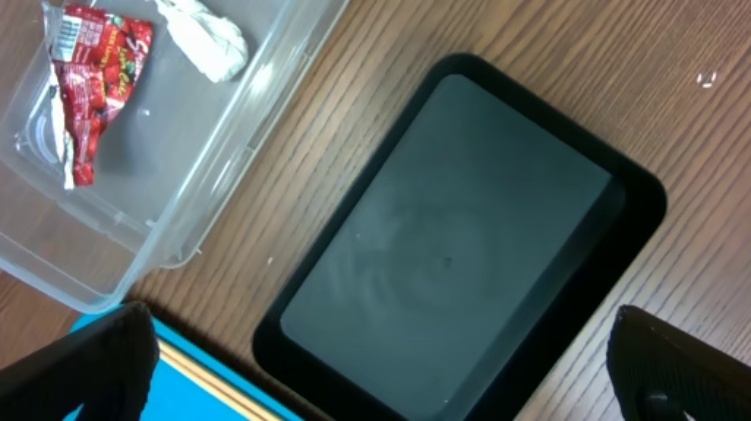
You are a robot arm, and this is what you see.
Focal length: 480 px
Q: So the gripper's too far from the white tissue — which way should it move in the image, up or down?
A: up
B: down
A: A: up
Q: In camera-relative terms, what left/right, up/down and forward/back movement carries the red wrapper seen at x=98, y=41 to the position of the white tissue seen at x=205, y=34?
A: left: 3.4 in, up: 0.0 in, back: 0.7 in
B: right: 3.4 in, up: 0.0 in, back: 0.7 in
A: B: right: 3.4 in, up: 0.0 in, back: 0.7 in
